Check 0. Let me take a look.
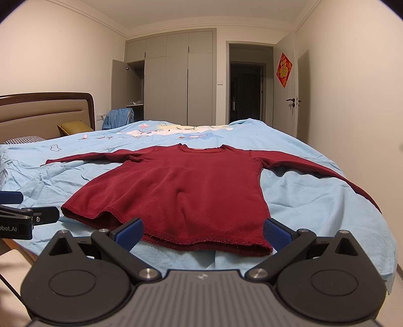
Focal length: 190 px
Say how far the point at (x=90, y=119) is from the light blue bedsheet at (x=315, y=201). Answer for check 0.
about 2.59 metres
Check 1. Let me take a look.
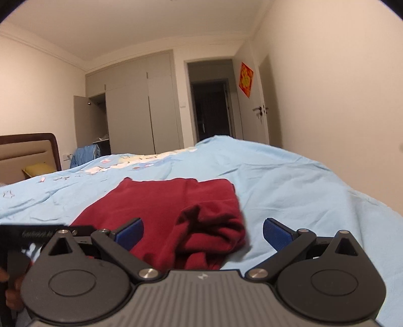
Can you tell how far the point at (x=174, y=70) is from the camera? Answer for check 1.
about 2.73 metres
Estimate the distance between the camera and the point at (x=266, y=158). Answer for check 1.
about 0.61 metres
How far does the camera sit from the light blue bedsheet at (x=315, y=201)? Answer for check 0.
about 0.33 metres
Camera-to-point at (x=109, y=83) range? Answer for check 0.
about 2.63 metres
